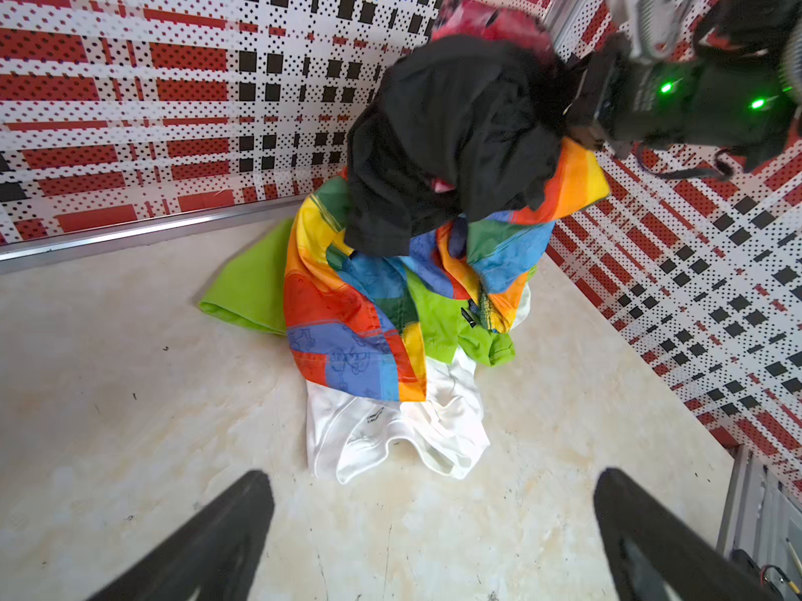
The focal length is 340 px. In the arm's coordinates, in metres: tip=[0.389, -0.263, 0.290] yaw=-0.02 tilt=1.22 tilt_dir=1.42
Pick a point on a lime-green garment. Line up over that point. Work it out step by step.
Lime-green garment: at (243, 297)
Spot straight below the gripper: (318, 580)
Gap right in the image ≈ -0.135 m
Gap up in the image ≈ 0.232 m
Image right, in the arm's axes = (cos(yaw), sin(yaw)) = (cos(-0.02), sin(-0.02)) = (1.000, -0.020)
Image up, in the arm's axes = (-sin(yaw), cos(yaw)) = (0.020, 1.000)
Move = gap right × image right + gap up × image up = -0.135 × (1.000, -0.020) + 0.232 × (0.020, 1.000) = (-0.130, 0.235) m
Target = tip + move = (0.389, -0.263) + (-0.130, 0.235) = (0.259, -0.028) m
Distance to move = √((-0.130)² + 0.235²) = 0.269 m
Lined up before the move (within 0.02 m)? 0.269 ≥ 0.02, so no
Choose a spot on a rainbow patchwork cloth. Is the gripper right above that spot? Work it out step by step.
Rainbow patchwork cloth: at (354, 332)
Spot straight below the gripper: (318, 580)
Gap right in the image ≈ -0.013 m (measured parallel to the ground, though from here the point appears right of the landing spot)
Gap up in the image ≈ 0.177 m
Image right, in the arm's axes = (cos(yaw), sin(yaw)) = (cos(-0.02), sin(-0.02)) = (1.000, -0.020)
Image up, in the arm's axes = (-sin(yaw), cos(yaw)) = (0.020, 1.000)
Move = gap right × image right + gap up × image up = -0.013 × (1.000, -0.020) + 0.177 × (0.020, 1.000) = (-0.009, 0.177) m
Target = tip + move = (0.389, -0.263) + (-0.009, 0.177) = (0.380, -0.086) m
Distance to move = √((-0.009)² + 0.177²) = 0.177 m
Lined up (within 0.02 m)? 0.177 ≥ 0.02, so no
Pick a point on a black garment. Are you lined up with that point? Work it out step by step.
Black garment: at (454, 121)
Spot straight below the gripper: (318, 580)
Gap right in the image ≈ 0.020 m
Gap up in the image ≈ 0.237 m
Image right, in the arm's axes = (cos(yaw), sin(yaw)) = (cos(-0.02), sin(-0.02)) = (1.000, -0.020)
Image up, in the arm's axes = (-sin(yaw), cos(yaw)) = (0.020, 1.000)
Move = gap right × image right + gap up × image up = 0.020 × (1.000, -0.020) + 0.237 × (0.020, 1.000) = (0.025, 0.237) m
Target = tip + move = (0.389, -0.263) + (0.025, 0.237) = (0.414, -0.026) m
Distance to move = √(0.025² + 0.237²) = 0.238 m
Lined up (within 0.02 m)? 0.238 ≥ 0.02, so no
